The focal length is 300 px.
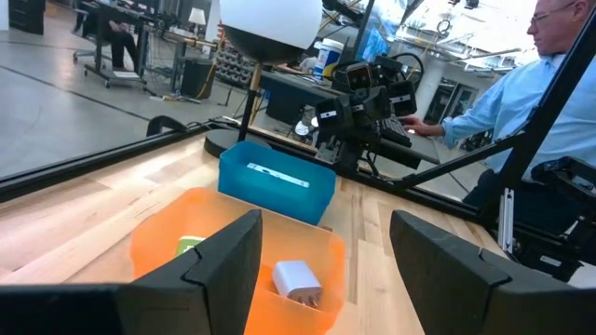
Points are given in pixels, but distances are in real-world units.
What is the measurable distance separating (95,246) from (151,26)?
3.862 m

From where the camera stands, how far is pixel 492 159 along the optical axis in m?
0.735

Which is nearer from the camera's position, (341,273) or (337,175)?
(341,273)

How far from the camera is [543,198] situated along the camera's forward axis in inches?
27.53

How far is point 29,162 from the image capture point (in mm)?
1686

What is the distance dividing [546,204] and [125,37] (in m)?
3.975

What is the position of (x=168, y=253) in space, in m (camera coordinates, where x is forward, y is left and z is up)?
(0.297, 0.131, -0.082)

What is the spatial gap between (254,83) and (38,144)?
78.36 inches

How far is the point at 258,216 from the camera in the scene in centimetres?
9.7

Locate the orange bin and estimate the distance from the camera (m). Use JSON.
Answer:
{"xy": [159, 236], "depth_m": 0.292}

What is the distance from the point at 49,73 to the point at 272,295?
12.812 feet

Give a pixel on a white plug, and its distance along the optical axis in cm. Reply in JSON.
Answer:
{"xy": [297, 278], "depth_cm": 30.0}

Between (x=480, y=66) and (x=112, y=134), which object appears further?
(x=480, y=66)

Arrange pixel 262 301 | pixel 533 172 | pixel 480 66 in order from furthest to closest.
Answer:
pixel 480 66 → pixel 533 172 → pixel 262 301

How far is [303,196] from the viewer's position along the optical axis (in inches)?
17.21

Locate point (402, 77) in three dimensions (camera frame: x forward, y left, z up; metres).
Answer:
(0.536, -0.182, 0.166)

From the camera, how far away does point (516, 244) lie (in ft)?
2.237

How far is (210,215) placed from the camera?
0.350 m

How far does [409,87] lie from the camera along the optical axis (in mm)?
533
